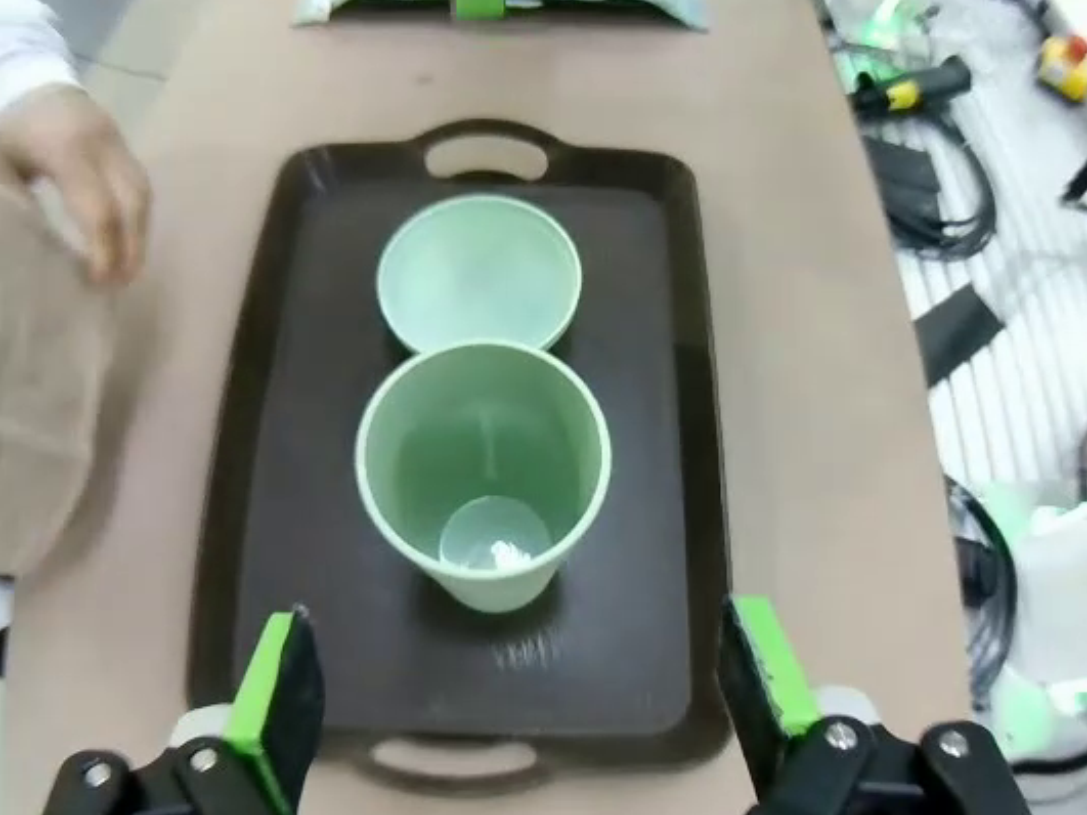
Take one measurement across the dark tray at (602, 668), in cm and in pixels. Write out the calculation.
Physical size: about 28.9 cm
Edge pixels: (221, 416), (720, 451)
Size in the image = sqrt((720 - 221)^2 + (451 - 416)^2) = 500 px
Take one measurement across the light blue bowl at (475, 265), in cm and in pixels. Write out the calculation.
Physical size: about 11.5 cm
Edge pixels: (377, 274), (580, 270)
Size in the image = sqrt((580 - 377)^2 + (274 - 270)^2) = 203 px
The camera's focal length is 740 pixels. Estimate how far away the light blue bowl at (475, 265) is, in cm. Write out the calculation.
Depth = focal length * physical size / size in the image = 740 * 11.5 / 203 = 41.9 cm
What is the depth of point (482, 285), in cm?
42.4
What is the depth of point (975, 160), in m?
0.75
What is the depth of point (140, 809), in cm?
8.1
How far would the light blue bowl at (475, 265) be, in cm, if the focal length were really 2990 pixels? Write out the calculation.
Depth = focal length * physical size / size in the image = 2990 * 11.5 / 203 = 169.4 cm
